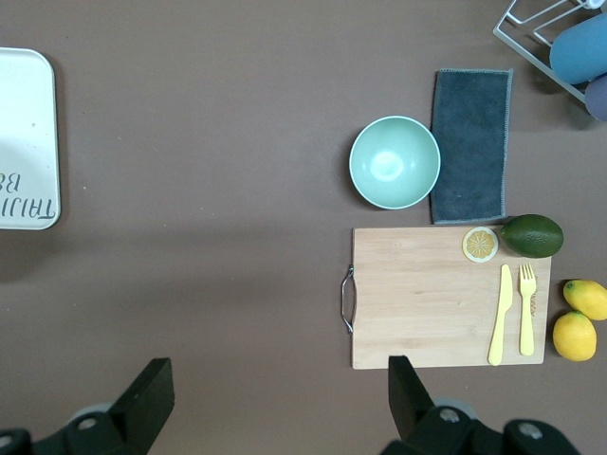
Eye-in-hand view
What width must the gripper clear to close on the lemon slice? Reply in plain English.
In reality, the lemon slice is 0.056 meters wide.

